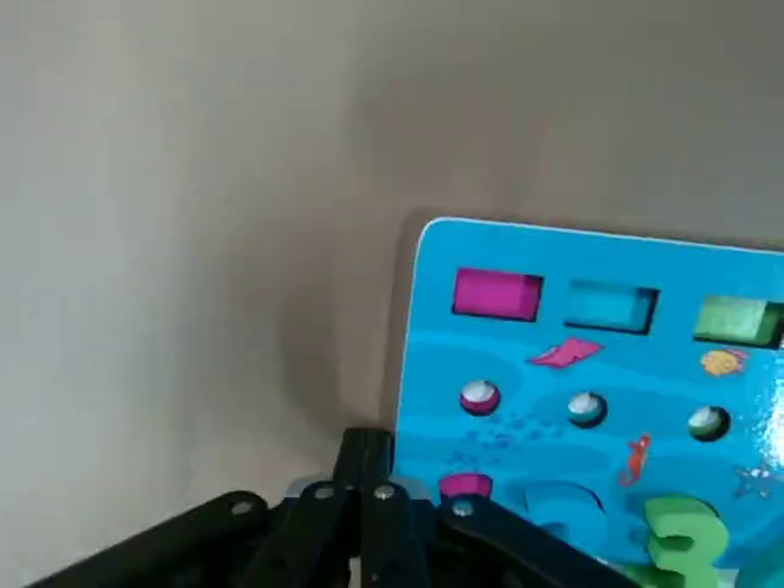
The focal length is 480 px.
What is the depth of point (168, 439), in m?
0.16
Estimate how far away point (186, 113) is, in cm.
13.3
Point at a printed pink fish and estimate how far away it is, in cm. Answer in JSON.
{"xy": [576, 349], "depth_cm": 13.7}
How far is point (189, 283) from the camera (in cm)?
14.6
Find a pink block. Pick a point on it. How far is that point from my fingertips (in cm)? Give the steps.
Where the fingertips would meet: pixel (368, 455), depth: about 15.6 cm
Pink block: pixel (485, 293), depth: about 13.5 cm
Forward = object depth - fingertip depth = 13.5 - 15.6 = -2.1 cm
Right of the fingertips: about 3.4 cm
Down from the fingertips: about -5.3 cm
Distance = sqrt(forward^2 + right^2 + down^2) = sqrt((-2.1)^2 + 3.4^2 + (-5.3)^2) = 6.6 cm
